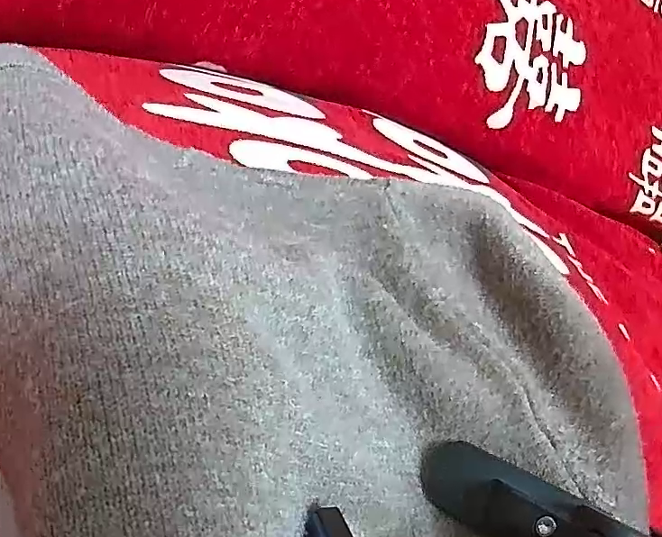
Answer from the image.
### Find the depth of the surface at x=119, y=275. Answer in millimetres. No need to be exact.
113

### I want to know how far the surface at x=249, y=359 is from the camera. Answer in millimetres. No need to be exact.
117

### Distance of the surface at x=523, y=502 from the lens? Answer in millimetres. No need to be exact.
125

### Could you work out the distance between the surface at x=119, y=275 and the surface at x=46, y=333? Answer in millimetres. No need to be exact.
20

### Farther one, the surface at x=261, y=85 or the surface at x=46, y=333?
surface at x=261, y=85

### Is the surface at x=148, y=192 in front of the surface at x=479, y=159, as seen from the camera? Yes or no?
Yes

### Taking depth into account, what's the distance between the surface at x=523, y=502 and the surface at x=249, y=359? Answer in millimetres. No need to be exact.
77

